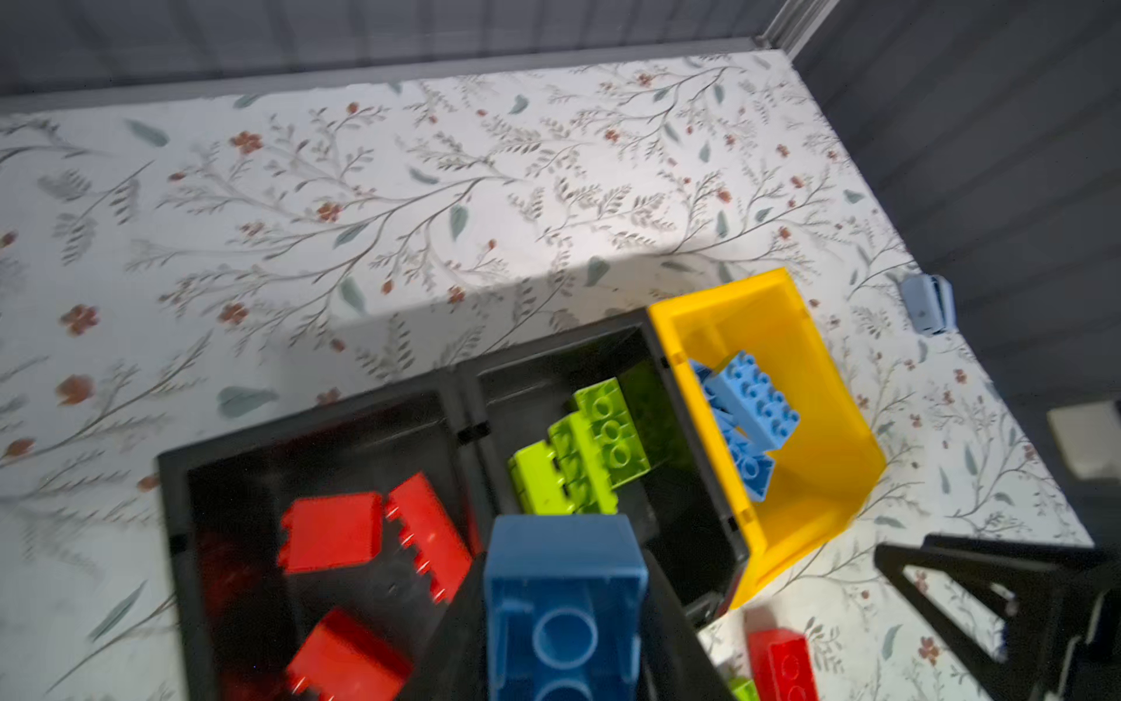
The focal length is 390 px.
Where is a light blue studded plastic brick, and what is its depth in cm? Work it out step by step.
Position in the image: (741, 388)
Edge pixels: (735, 419), (774, 388)
Apparent size = sqrt((774 - 735)^2 + (419 - 388)^2) = 50 px
Physical size ≈ 3.7 cm
Distance = focal length * physical size / apparent size = 390 * 3.7 / 50 = 28.9 cm
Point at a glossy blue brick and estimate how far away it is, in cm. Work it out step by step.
Position in the image: (581, 660)
Edge pixels: (487, 607), (639, 607)
Apparent size = 639 - 487 = 152 px
Physical size ≈ 2.8 cm
Distance = focal length * physical size / apparent size = 390 * 2.8 / 152 = 7.2 cm
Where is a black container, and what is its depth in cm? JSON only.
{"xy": [702, 551], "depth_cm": 23.4}
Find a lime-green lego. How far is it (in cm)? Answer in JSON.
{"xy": [601, 402], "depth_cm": 27.3}
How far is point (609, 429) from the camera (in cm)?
27.2
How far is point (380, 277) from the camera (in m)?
0.281
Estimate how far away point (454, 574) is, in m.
0.209
